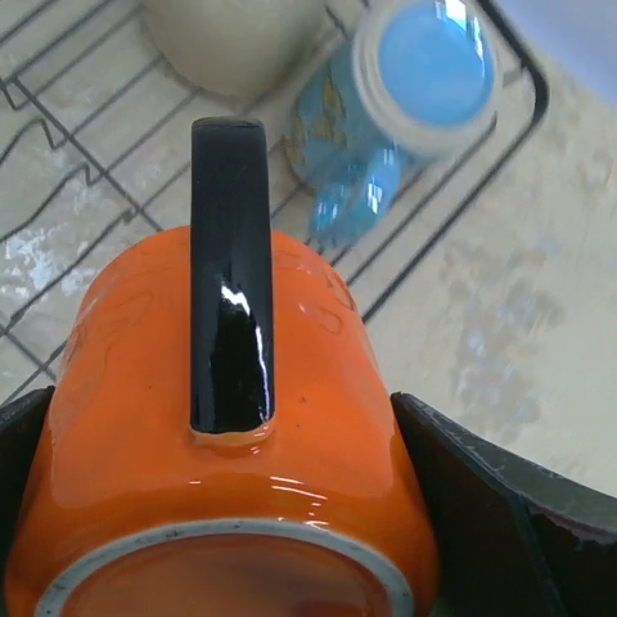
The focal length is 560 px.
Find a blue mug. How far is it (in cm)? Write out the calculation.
Pixel: (396, 103)
Opposite edges: (333, 54), (426, 164)
Apparent size = √((426 - 333)² + (164 - 54)²) = 144 px
Real size ≈ 7.2 cm
Distance = focal length × real size / apparent size = 560 × 7.2 / 144 = 28.0 cm
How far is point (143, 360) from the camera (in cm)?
10.5
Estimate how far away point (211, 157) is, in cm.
9.9
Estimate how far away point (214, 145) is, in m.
0.100
